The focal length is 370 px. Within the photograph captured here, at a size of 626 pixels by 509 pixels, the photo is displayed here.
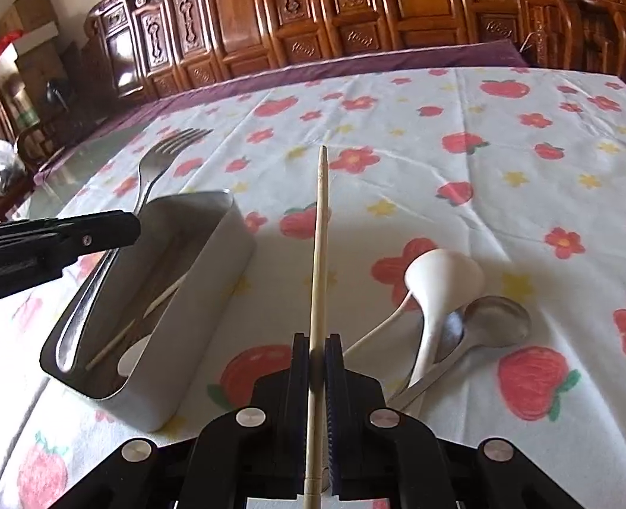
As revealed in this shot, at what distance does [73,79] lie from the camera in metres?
1.586

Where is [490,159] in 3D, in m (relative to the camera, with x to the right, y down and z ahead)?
(0.184, -0.098, 0.338)

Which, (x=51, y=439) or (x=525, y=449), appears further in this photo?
(x=51, y=439)

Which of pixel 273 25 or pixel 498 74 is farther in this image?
pixel 273 25

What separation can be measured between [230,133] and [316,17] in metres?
0.866

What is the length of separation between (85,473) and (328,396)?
24.8 cm

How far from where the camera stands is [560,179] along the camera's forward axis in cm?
29.0

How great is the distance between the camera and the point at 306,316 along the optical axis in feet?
0.863

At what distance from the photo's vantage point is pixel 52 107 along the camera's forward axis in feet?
4.874

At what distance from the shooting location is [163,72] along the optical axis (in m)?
1.444

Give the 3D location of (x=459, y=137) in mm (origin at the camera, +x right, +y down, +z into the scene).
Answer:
(169, -136, 383)

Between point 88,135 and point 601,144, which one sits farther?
point 88,135

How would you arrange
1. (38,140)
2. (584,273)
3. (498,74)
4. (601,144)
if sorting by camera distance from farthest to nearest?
(38,140), (498,74), (601,144), (584,273)

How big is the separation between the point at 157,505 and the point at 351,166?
14.65 inches

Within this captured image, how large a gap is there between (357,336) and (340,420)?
0.529 ft

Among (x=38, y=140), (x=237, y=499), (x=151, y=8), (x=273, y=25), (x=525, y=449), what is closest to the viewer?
(x=237, y=499)

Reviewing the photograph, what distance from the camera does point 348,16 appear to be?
1079 mm

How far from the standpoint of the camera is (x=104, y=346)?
0.291 m

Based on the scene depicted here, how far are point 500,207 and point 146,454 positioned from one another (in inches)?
12.17

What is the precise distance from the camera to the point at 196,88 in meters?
1.407

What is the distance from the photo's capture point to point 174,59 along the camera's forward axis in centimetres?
139.3

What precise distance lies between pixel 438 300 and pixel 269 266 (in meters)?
0.151

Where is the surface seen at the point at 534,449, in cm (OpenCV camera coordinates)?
(12.0, 10.6, 15.1)
